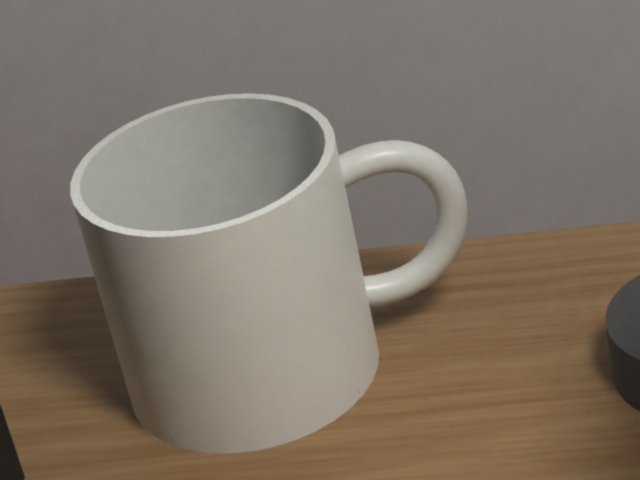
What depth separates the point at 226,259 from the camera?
1.875 ft

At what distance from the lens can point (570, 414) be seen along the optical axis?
59.6cm

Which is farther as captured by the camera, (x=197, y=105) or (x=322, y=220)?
(x=197, y=105)

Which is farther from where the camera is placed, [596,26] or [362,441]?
[596,26]

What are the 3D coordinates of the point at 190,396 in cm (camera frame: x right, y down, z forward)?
(-3.9, 4.7, 60.1)

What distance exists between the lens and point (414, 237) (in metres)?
1.04

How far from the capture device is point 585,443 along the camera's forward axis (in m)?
0.58

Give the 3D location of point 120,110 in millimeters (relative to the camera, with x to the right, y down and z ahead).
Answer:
(-102, -66, 1014)

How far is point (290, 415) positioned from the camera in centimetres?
60.5

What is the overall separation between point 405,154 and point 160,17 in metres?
0.40

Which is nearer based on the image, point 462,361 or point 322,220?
point 322,220

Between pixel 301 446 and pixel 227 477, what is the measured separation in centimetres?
2.5

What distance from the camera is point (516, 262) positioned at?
0.67 metres

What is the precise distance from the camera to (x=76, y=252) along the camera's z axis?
1066mm

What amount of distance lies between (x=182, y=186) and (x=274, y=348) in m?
0.08

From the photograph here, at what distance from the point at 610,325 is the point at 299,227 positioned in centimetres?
9.9

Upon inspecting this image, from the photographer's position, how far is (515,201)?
1.02 m

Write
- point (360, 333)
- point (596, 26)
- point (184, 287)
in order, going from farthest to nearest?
1. point (596, 26)
2. point (360, 333)
3. point (184, 287)

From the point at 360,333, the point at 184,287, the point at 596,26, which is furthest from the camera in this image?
the point at 596,26

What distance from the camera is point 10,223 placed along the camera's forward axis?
41.71 inches

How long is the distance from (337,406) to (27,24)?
0.44 meters

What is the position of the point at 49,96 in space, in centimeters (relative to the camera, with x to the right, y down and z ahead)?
(-13.8, -7.3, 101.4)

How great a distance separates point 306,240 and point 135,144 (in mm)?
79
